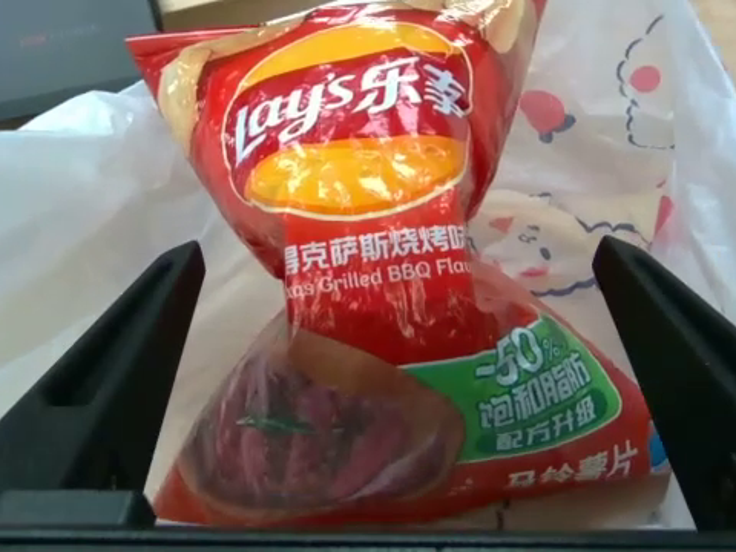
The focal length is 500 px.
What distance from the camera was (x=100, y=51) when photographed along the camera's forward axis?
1.422 feet

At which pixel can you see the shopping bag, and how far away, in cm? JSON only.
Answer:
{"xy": [16, 276], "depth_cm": 14.1}

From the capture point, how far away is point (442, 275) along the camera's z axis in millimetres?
112

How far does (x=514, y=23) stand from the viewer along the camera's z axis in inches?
6.90

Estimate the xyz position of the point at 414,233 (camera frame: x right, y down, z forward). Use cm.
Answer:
(1.1, -1.0, 11.5)

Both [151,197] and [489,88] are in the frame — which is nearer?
[489,88]

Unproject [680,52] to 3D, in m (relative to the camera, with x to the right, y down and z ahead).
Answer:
(0.112, -0.080, 0.181)

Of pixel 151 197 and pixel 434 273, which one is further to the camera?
pixel 151 197

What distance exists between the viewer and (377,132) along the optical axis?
0.130 meters

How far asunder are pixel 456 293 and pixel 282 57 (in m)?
0.094

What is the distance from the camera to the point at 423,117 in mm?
133

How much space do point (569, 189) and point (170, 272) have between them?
0.211 m

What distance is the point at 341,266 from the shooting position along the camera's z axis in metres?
0.114

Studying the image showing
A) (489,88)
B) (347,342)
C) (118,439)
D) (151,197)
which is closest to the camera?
(118,439)

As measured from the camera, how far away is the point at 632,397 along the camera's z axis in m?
0.135

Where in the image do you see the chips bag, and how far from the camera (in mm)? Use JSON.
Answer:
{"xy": [368, 230], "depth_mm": 116}

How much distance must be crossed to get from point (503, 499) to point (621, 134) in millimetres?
164

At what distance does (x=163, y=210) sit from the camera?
0.673ft

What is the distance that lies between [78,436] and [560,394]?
10.4 cm
